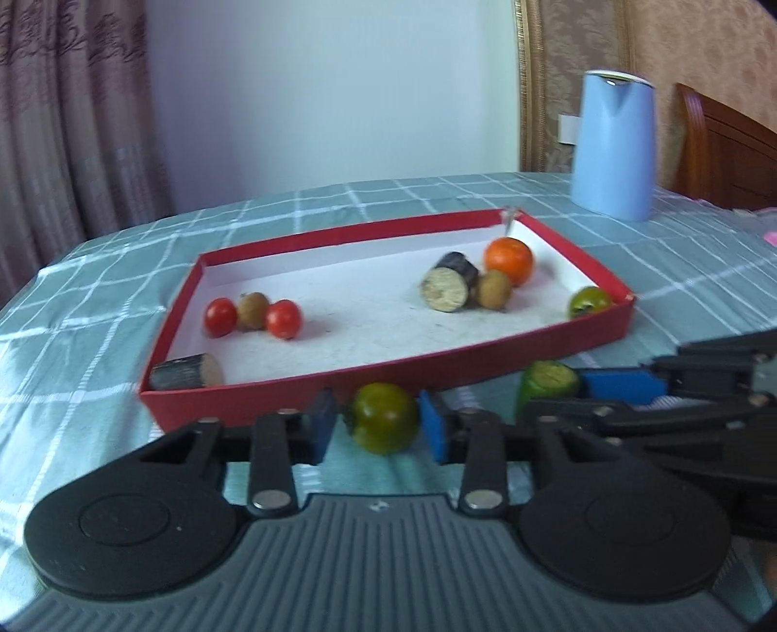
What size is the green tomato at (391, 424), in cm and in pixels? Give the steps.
Actual size ≈ 3.3 cm
Edge pixels: (353, 399), (414, 439)
Size in pixels = sqrt((414 - 353)^2 + (439 - 399)^2) = 73 px
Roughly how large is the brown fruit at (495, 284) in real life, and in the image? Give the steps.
Actual size ≈ 3.0 cm
Edge pixels: (489, 309), (499, 270)
Size in pixels = sqrt((499 - 489)^2 + (309 - 270)^2) = 40 px
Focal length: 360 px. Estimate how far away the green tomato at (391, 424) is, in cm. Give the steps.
Depth = focal length * actual size / size in pixels = 360 * 3.3 / 73 = 16.3 cm
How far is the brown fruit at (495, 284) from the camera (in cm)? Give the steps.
Depth = focal length * actual size / size in pixels = 360 * 3.0 / 40 = 27.0 cm
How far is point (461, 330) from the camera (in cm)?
24.7
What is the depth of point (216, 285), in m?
0.32
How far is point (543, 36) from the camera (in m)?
0.75
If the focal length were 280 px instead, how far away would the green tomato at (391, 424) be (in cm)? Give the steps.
Depth = focal length * actual size / size in pixels = 280 * 3.3 / 73 = 12.7 cm
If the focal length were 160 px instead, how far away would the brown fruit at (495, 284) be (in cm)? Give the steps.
Depth = focal length * actual size / size in pixels = 160 * 3.0 / 40 = 12.0 cm
